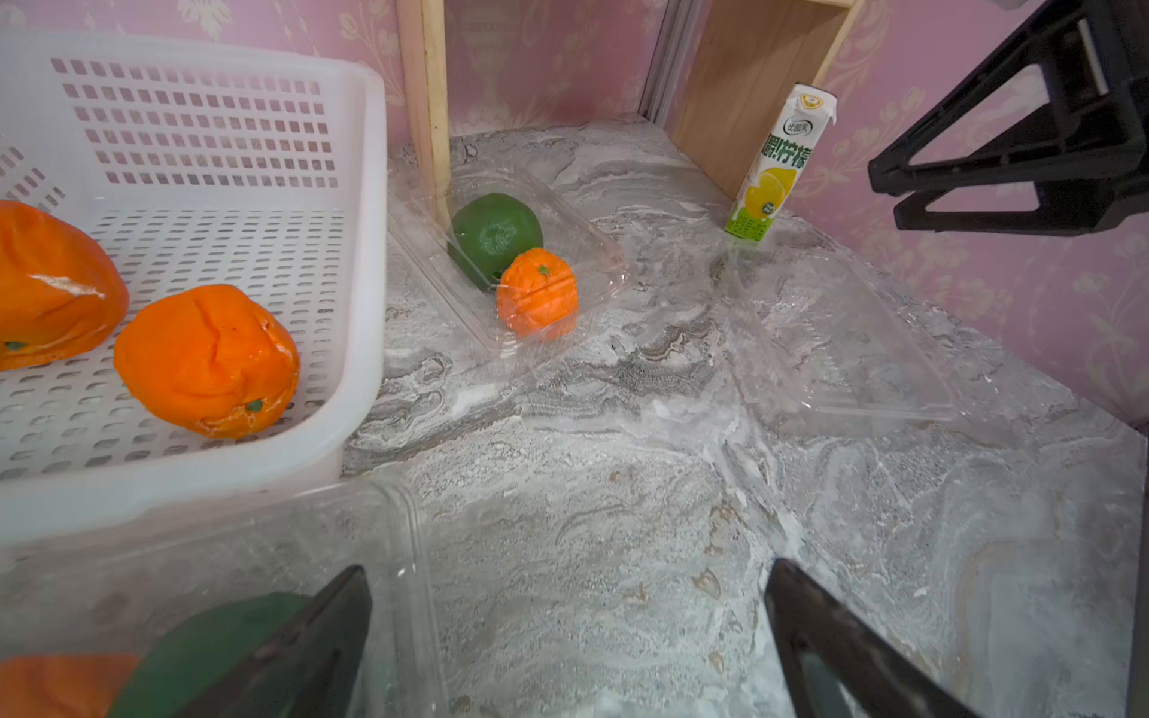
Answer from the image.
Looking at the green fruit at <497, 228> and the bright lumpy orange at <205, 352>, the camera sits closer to the bright lumpy orange.
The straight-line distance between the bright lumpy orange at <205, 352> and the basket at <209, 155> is 10 inches.
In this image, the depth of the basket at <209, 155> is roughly 13 inches.
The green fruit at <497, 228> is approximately 3 inches in width.
